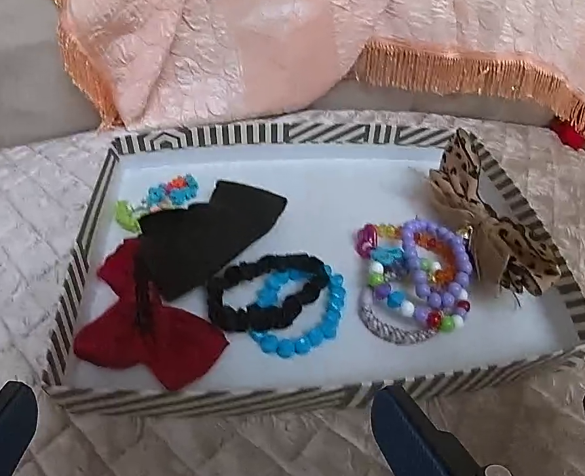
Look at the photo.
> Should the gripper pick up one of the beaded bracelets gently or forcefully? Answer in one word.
Gently
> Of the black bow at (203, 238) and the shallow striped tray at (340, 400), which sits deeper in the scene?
black bow
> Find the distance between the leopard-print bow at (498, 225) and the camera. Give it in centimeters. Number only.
25
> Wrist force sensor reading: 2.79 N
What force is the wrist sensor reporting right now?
It reads 2.79 N.
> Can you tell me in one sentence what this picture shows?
A shallow tray with striped edges sits on a quilted cover, holding fabric bows, a black scrunchie and colourful beaded bracelets.
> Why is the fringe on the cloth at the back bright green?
The fringe isn't green; it's a peachy orange.
